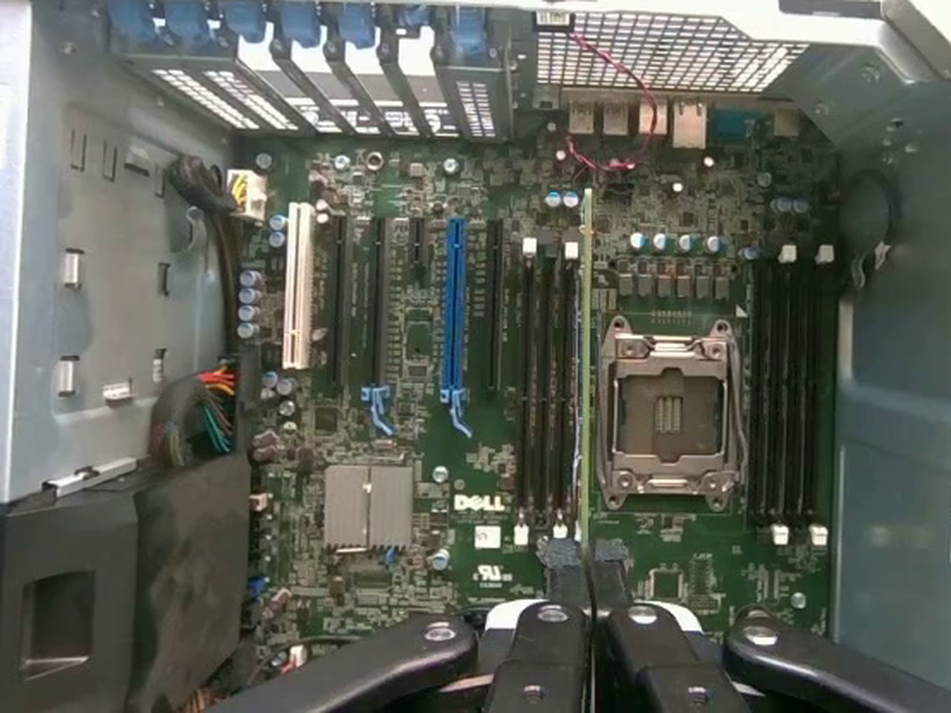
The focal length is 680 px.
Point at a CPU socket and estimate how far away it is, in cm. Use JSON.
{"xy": [671, 387], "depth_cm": 36.1}
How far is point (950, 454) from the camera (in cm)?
26.8
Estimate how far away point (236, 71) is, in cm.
26.9
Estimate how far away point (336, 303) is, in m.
0.357
